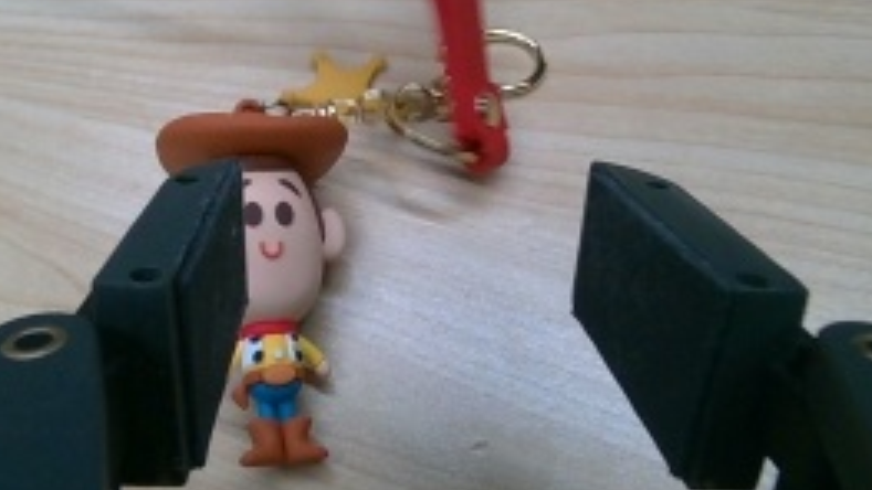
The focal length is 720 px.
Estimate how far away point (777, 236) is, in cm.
15.5
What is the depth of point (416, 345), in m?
0.148
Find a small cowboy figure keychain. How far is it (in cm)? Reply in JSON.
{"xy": [290, 150], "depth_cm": 15.0}
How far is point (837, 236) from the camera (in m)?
0.154
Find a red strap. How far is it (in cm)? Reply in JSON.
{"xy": [475, 124], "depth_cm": 15.9}
